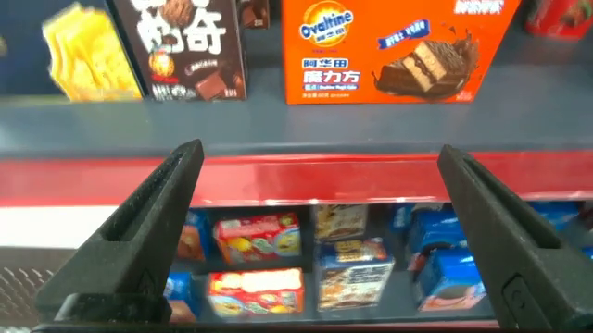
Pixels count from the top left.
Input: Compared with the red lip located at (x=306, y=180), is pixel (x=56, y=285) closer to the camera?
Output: yes
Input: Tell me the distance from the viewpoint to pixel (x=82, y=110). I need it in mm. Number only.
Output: 269
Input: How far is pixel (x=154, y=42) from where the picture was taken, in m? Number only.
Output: 0.234
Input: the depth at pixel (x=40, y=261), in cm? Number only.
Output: 23.1
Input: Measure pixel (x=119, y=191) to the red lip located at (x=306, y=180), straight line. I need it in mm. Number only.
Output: 146
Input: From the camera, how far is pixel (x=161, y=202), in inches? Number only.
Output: 3.5
